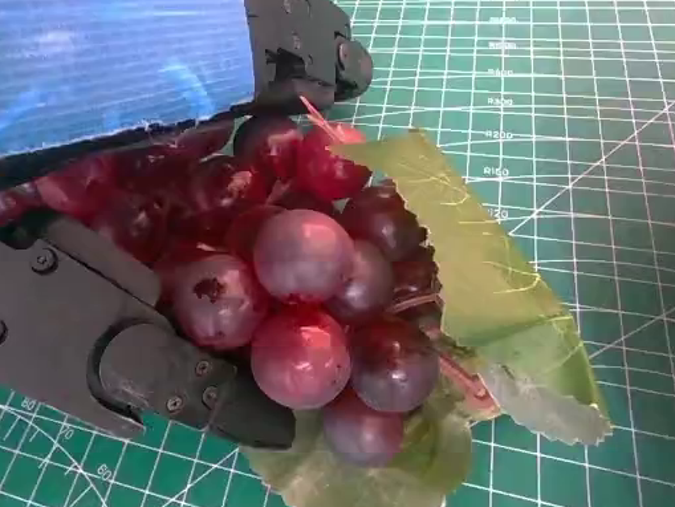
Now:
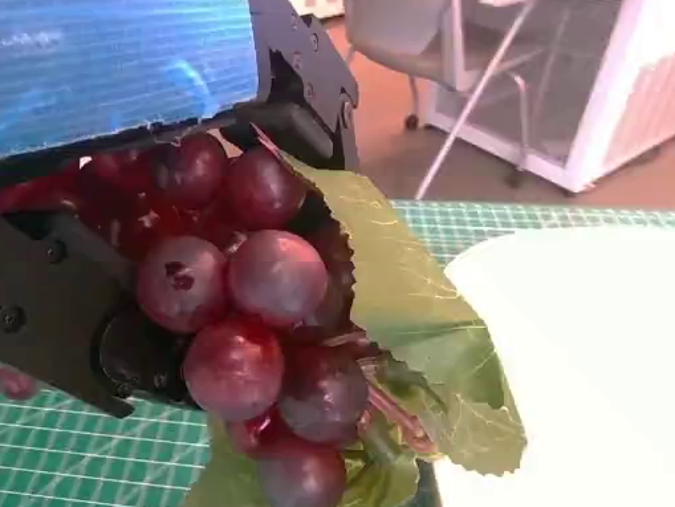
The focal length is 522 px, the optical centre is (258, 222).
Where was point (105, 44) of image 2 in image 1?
moved
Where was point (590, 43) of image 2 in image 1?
out of view
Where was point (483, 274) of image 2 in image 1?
out of view
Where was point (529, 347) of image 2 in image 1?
out of view
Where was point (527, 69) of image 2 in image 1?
out of view
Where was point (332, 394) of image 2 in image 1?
moved
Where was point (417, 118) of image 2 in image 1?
out of view
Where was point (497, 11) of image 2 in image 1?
out of view
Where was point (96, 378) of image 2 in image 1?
on the gripper
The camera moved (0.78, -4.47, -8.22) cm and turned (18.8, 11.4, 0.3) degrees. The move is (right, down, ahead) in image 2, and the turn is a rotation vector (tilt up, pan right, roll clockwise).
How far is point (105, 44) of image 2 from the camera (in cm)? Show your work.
Match in image 1: it moved, so can't triangulate
Depth by eye ≈ 6.3 cm
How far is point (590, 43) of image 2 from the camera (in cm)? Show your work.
Match in image 1: out of view, so can't triangulate
Depth by eye ≈ 159.6 cm
